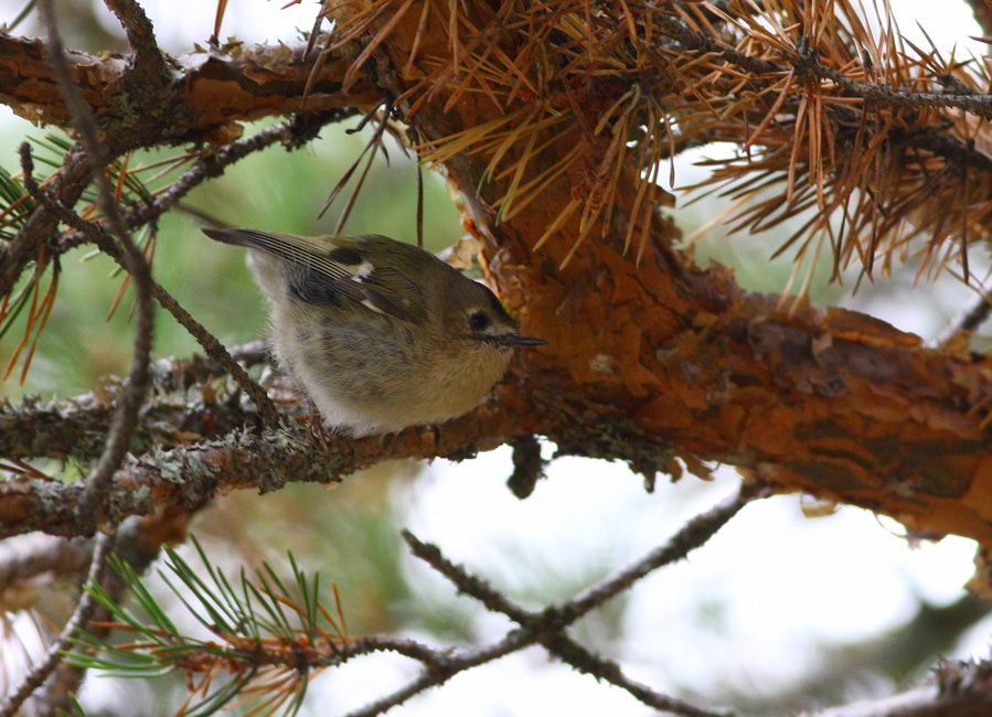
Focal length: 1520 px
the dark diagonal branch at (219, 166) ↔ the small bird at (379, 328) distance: 0.063 metres
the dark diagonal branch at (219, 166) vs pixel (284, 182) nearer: the dark diagonal branch at (219, 166)
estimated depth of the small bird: 0.357 metres
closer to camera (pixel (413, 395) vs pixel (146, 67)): pixel (146, 67)
